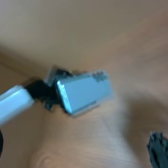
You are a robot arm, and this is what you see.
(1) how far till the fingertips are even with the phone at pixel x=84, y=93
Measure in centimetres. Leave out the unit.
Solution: 22.9
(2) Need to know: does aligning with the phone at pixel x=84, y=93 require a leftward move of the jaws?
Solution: nope
